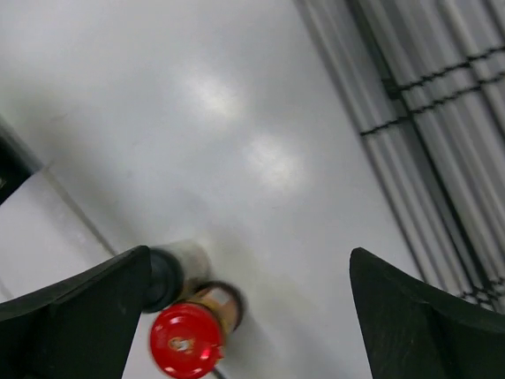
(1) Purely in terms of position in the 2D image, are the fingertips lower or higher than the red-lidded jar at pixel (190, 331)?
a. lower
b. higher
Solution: b
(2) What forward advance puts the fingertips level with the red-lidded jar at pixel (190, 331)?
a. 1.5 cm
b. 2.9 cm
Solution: b
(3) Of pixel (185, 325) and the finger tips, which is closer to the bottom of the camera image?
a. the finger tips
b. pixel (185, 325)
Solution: b
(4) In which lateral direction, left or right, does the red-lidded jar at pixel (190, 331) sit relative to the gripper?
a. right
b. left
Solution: b
